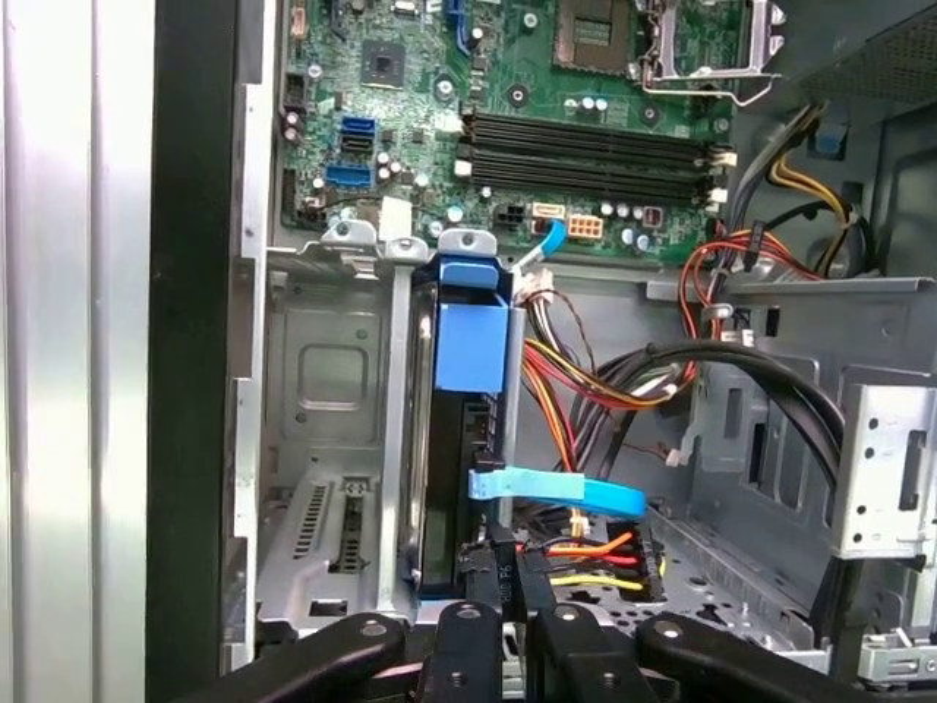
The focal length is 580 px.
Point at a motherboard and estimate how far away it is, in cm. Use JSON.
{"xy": [502, 116], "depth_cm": 30.3}
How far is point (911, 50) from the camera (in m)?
0.257
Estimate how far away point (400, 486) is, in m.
0.180
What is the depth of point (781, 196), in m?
0.349
